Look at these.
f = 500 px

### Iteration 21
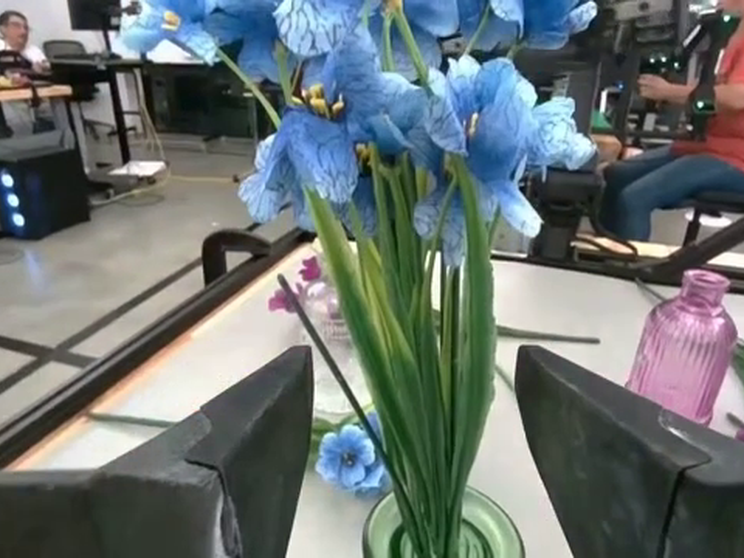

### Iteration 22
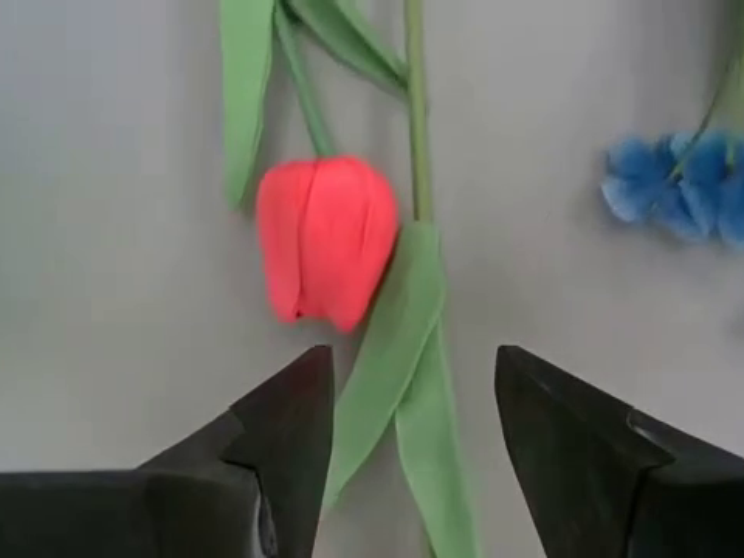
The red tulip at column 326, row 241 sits 0.04m from the gripper's fingertips.
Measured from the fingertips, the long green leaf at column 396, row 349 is 0.03m away.

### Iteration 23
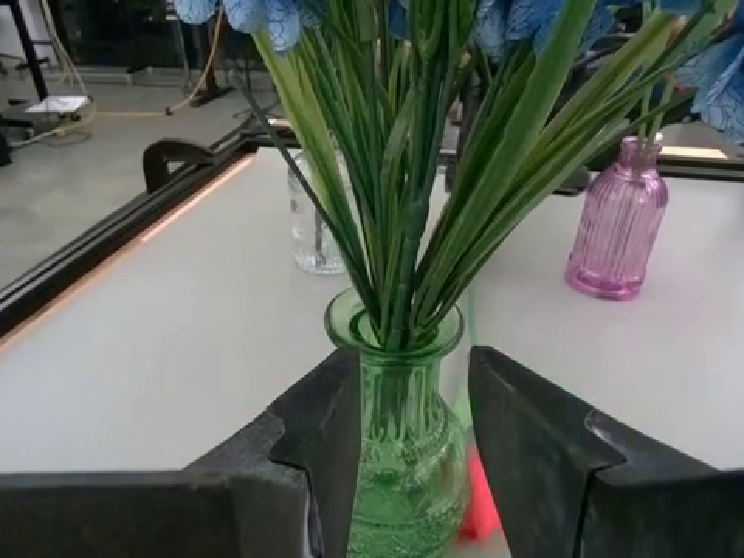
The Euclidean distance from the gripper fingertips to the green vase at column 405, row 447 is 0.09m.
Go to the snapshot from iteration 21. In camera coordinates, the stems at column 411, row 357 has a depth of 0.12m.
